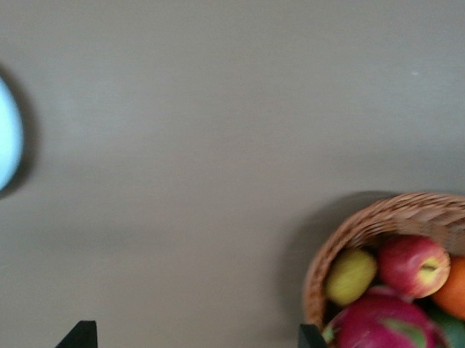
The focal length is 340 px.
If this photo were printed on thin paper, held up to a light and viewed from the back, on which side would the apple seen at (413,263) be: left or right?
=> left
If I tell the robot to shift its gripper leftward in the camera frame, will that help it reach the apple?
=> no
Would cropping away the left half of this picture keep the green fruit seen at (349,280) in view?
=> yes
